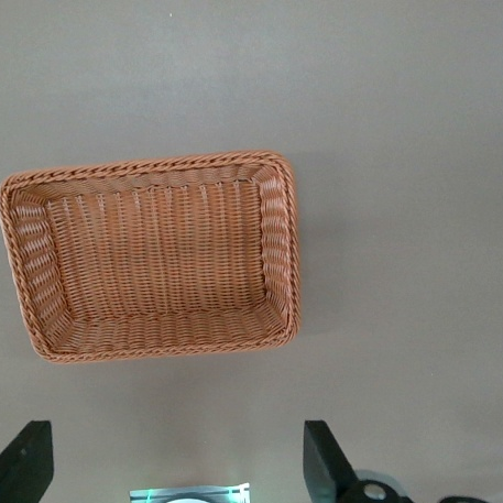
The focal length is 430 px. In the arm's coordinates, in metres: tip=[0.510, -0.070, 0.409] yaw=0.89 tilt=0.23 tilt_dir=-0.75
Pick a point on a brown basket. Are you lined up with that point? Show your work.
Brown basket: at (142, 258)
Spot straight below the gripper: (202, 217)
Gap right in the image ≈ -0.081 m
Gap up in the image ≈ -0.053 m
Image right, in the arm's axes = (cos(yaw), sin(yaw)) = (cos(0.89), sin(0.89)) = (0.629, 0.777)
Image up, in the arm's axes = (-sin(yaw), cos(yaw)) = (-0.777, 0.629)
Move = gap right * image right + gap up * image up = -0.081 * (0.629, 0.777) + (-0.053) * (-0.777, 0.629) = (-0.010, -0.096) m
Target = tip + move = (0.510, -0.070) + (-0.010, -0.096) = (0.500, -0.166) m
Length of the move = sqrt((-0.010)^2 + (-0.096)^2) = 0.097 m
Lined up (within 0.02 m)? 0.097 >= 0.02, so no
